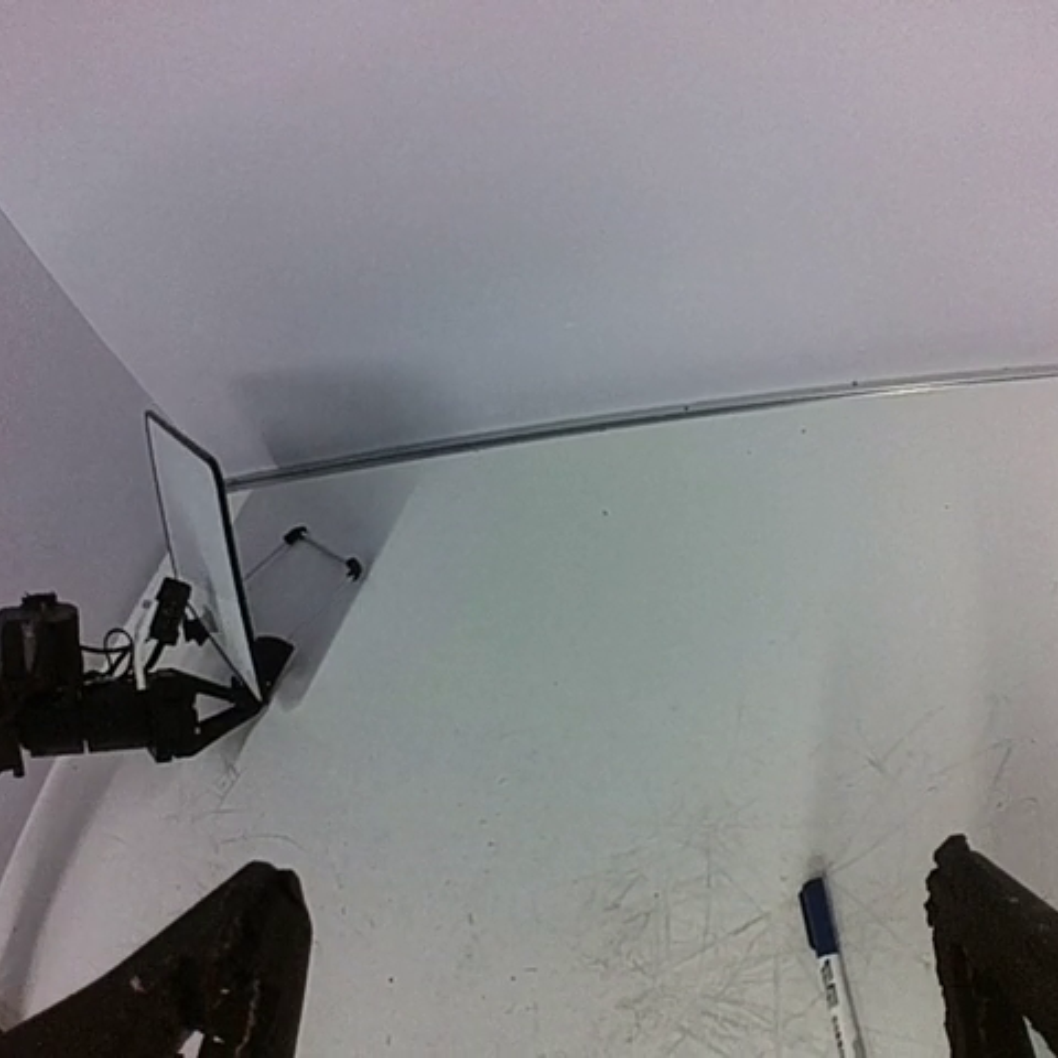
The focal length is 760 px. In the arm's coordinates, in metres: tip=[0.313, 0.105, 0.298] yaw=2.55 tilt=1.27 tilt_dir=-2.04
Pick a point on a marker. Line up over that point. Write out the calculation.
Marker: at (814, 902)
Where the gripper would land: (846, 1048)
Offset right in the picture ≈ -0.007 m
Offset up in the picture ≈ 0.080 m
Picture right, in the arm's axes = (cos(yaw), sin(yaw)) = (cos(2.55), sin(2.55)) = (-0.830, 0.558)
Picture up, in the arm's axes = (-sin(yaw), cos(yaw)) = (-0.558, -0.830)
Move = offset right · picture right + offset up · picture up = -0.007 · (-0.830, 0.558) + 0.080 · (-0.558, -0.830) = (-0.039, -0.070) m
Target = tip + move = (0.313, 0.105) + (-0.039, -0.070) = (0.274, 0.035) m
Length of the move = √((-0.039)² + (-0.070)²) = 0.080 m
Lined up before moving (within 0.02 m)? 0.080 ≥ 0.02, so no
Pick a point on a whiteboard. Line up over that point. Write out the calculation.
Whiteboard: at (642, 673)
Where the gripper would land: (846, 1048)
Offset right in the picture ≈ -0.096 m
Offset up in the picture ≈ 0.249 m
Picture right, in the arm's axes = (cos(yaw), sin(yaw)) = (cos(2.55), sin(2.55)) = (-0.830, 0.558)
Picture up, in the arm's axes = (-sin(yaw), cos(yaw)) = (-0.558, -0.830)
Move = offset right · picture right + offset up · picture up = -0.096 · (-0.830, 0.558) + 0.249 · (-0.558, -0.830) = (-0.059, -0.260) m
Target = tip + move = (0.313, 0.105) + (-0.059, -0.260) = (0.254, -0.155) m
Length of the move = √((-0.059)² + (-0.260)²) = 0.267 m
Lined up before moving (within 0.02 m)? 0.267 ≥ 0.02, so no
